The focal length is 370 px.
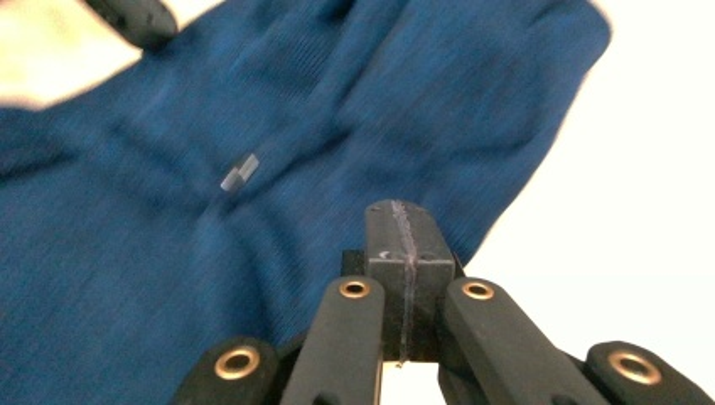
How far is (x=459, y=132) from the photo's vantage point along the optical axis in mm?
158

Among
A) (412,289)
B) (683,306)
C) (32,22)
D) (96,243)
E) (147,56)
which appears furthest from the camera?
(32,22)

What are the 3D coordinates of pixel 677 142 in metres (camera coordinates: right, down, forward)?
(0.136, -0.025, 0.155)

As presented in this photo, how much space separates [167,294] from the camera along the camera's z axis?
144 mm

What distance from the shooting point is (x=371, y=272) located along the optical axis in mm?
78

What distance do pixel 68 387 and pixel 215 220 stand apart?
0.258 ft

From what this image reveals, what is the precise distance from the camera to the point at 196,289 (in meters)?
0.142

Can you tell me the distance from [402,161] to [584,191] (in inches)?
2.97

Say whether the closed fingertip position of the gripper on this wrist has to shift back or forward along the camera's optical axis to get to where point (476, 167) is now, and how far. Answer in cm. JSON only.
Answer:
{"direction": "forward", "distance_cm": 3.7}

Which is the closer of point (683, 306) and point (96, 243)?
point (683, 306)

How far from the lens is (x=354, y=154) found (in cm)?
15.8

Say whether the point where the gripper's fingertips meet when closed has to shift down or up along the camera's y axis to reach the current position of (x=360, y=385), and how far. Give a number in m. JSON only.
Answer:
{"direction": "down", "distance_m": 0.018}

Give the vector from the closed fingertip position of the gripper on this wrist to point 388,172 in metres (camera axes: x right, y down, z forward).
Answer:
(0.005, -0.019, 0.042)

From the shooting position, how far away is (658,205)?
0.144 meters

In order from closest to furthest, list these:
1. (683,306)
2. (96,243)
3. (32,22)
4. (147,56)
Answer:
(683,306) → (96,243) → (147,56) → (32,22)

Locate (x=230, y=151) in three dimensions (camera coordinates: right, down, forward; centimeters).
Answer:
(-5.7, -2.3, 16.3)

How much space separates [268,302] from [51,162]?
13.8cm

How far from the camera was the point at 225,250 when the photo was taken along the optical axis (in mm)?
139

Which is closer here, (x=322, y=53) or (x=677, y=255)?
(x=677, y=255)

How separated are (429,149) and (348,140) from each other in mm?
35

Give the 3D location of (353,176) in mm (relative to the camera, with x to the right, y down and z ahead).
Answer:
(-2, -11, 155)

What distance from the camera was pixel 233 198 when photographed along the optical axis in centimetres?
15.7

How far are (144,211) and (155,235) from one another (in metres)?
0.014

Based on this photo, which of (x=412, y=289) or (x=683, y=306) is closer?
(x=412, y=289)

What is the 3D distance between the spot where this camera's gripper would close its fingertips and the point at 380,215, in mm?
15

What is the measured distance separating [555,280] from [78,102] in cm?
23.7

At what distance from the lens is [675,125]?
0.521 feet
